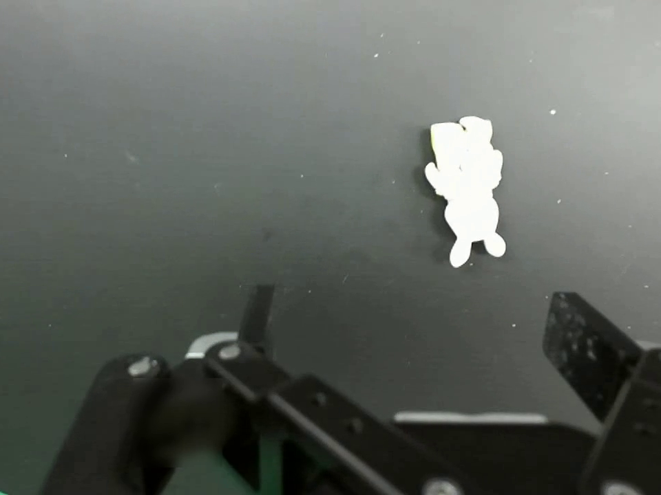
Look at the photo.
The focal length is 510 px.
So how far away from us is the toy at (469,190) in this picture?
0.329 meters
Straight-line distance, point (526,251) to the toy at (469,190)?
0.071 meters
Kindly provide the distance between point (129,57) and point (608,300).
0.383 meters
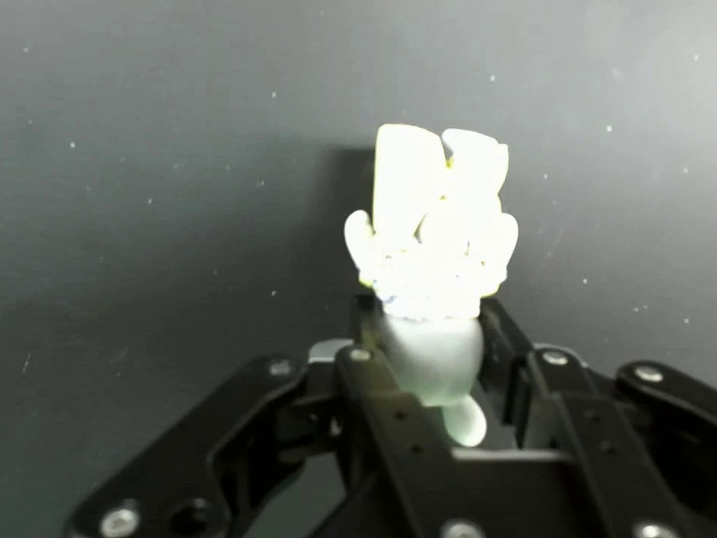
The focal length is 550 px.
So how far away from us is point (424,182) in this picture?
0.156 meters
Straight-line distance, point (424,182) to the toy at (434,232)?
0.014 meters
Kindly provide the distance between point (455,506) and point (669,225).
0.184 meters
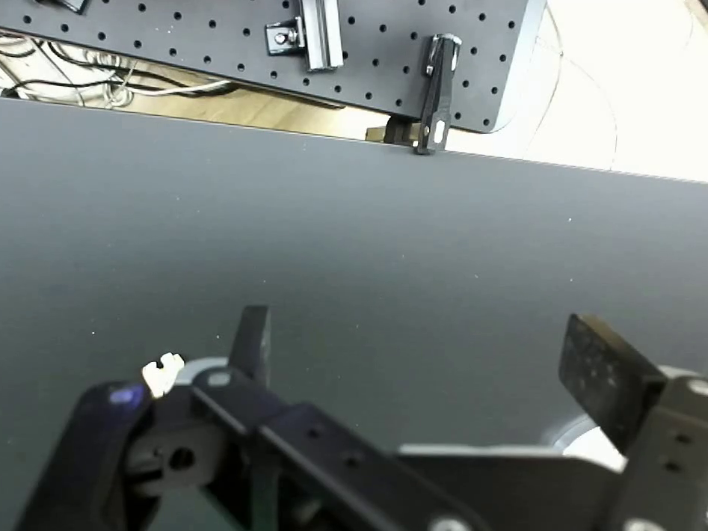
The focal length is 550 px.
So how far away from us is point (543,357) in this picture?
0.634 meters
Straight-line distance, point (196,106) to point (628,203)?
0.980 meters
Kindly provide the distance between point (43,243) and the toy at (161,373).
0.167 meters
